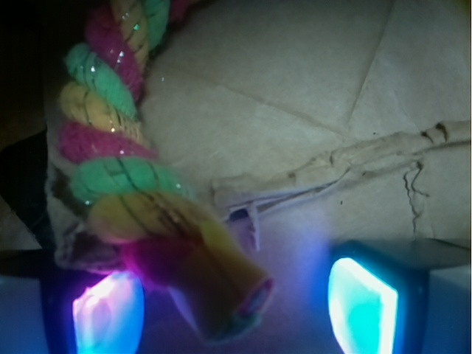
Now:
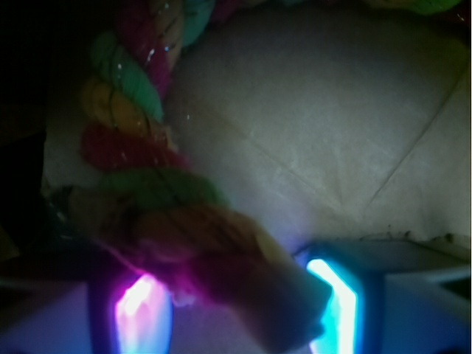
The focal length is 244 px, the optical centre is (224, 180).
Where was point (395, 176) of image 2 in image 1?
[365, 83]
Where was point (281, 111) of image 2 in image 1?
[251, 56]
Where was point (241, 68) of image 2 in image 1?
[210, 31]
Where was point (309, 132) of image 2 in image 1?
[280, 66]
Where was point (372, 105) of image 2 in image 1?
[328, 31]
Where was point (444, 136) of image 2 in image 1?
[398, 40]
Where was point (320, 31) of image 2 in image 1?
out of view
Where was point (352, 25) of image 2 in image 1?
out of view
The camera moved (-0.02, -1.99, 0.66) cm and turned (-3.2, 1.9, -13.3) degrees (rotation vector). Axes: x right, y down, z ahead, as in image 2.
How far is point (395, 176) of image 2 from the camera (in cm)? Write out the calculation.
Same point in image 1: (365, 83)
Lens distortion: too large to triangulate
Depth ~ 5.8 cm
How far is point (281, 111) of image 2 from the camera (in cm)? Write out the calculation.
Same point in image 1: (251, 56)
Lens distortion: small
Corrected for the turn = (251, 56) rotated by (3.2, -1.9, 13.3) degrees = (274, 48)
Disparity in y = 48 - 111 = -63 px
Pixels from centre = 48 - 180 = -132 px
Depth = (focal length * move down - pixels from centre * move ahead) / disparity = (244 * (-1.99) - (-132) * 0.66) / (-63) = (-485.56 - (-87.12)) / (-63) = -398.44 / (-63) = 6.3 cm
